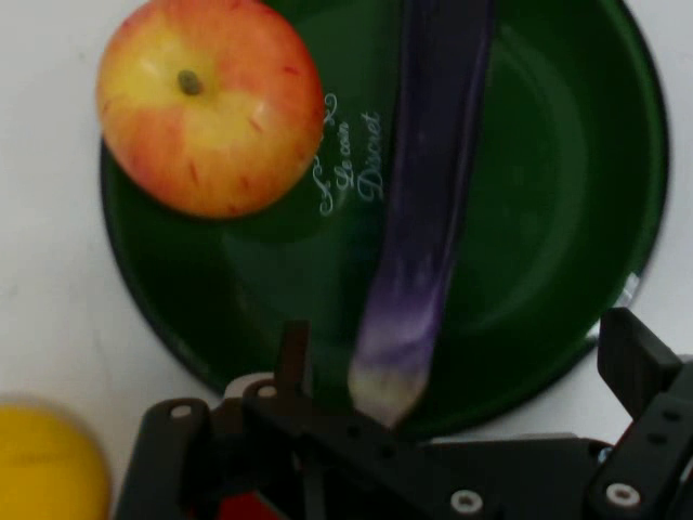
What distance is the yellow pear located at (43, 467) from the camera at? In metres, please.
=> About 0.237 m.
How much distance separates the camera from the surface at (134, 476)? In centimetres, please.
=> Its depth is about 10.9 cm.
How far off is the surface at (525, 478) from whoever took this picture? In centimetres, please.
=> 10.9 cm.
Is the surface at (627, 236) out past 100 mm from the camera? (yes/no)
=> yes
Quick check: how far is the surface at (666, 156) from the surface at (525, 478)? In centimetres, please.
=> It's about 16.0 cm.
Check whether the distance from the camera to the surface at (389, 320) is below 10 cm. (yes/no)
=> no
